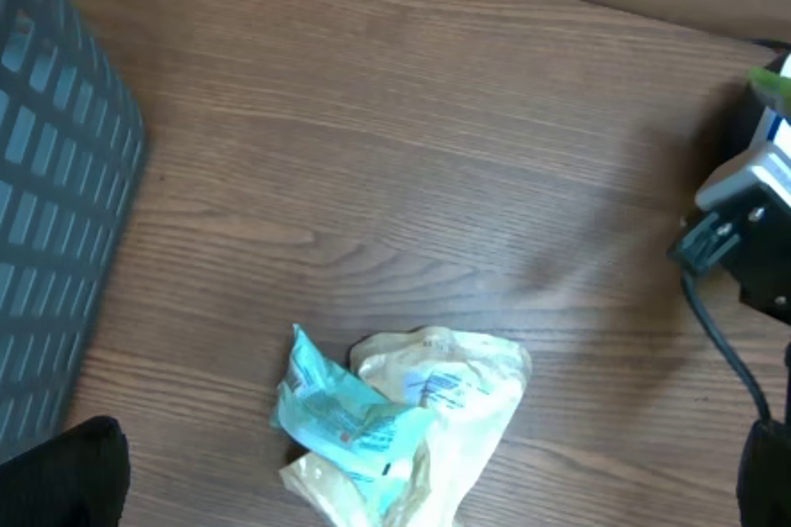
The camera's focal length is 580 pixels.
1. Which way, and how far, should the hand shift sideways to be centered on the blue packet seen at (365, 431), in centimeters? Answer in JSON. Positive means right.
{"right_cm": -3.9}
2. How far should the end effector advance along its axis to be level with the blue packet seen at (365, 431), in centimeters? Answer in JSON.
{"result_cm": 21.0}
